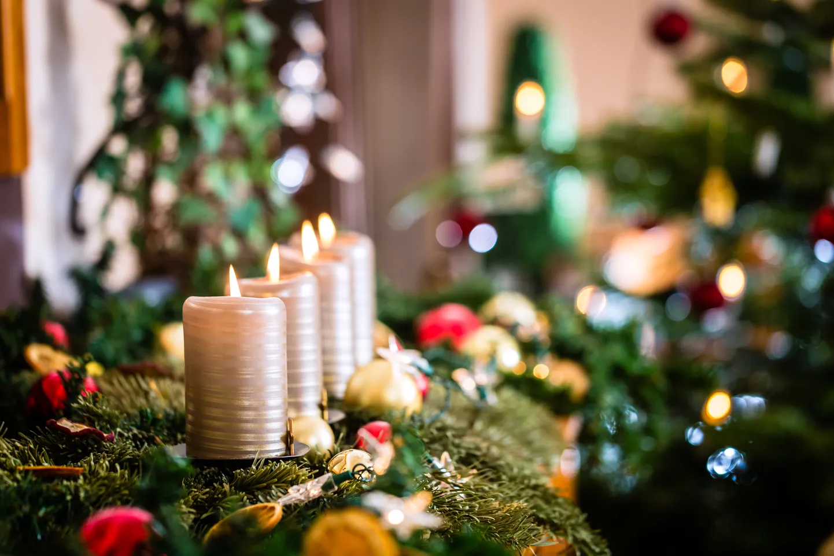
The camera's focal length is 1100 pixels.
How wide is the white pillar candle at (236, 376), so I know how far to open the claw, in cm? About 5.9 centimetres.
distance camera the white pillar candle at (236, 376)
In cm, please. The white pillar candle at (236, 376) sits about 64.7 centimetres away.
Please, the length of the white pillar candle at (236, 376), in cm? I'd say 11.3 centimetres.
